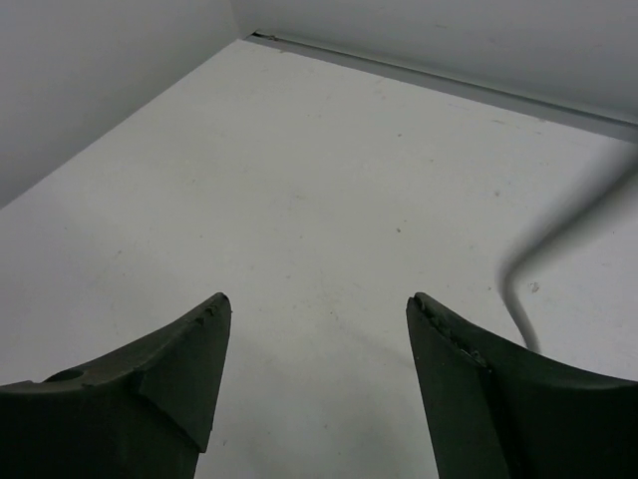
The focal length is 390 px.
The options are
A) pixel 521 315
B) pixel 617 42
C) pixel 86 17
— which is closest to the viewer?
pixel 521 315

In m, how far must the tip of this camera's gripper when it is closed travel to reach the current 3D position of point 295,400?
0.111

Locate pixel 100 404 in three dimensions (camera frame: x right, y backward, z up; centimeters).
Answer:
(-3.6, -6.2, -2.6)

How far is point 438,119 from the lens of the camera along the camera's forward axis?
36.0 cm

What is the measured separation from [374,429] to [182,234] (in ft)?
0.716

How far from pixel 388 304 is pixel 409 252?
44 millimetres

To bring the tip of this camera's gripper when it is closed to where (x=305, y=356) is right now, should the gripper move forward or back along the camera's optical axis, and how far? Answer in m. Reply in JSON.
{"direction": "forward", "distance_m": 0.099}

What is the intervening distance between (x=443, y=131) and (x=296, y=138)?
13.7 centimetres

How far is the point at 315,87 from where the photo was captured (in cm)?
42.8

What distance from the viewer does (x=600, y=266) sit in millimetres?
246

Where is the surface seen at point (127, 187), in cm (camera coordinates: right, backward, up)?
(-19.5, -38.6, 5.5)

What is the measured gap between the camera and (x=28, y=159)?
485 mm

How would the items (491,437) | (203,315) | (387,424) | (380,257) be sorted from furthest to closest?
(380,257), (387,424), (203,315), (491,437)

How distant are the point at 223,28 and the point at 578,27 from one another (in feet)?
1.651

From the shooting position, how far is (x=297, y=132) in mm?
387

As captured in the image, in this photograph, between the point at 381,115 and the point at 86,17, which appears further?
the point at 86,17

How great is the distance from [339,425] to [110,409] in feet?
0.584

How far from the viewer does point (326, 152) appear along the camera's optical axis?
36.1 cm

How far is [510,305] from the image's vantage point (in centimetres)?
24.3

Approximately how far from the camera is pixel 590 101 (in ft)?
1.193

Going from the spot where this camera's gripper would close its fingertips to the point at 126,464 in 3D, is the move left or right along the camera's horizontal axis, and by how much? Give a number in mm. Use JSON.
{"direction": "left", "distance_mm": 34}

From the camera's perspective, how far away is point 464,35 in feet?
1.318

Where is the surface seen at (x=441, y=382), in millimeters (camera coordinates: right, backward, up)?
(33, -110, -39)

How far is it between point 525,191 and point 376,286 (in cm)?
13.7

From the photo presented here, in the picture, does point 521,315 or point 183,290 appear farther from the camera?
point 183,290

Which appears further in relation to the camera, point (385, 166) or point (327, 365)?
point (385, 166)

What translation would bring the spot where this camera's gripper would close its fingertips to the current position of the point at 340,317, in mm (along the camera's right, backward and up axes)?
(13, -111, -27)
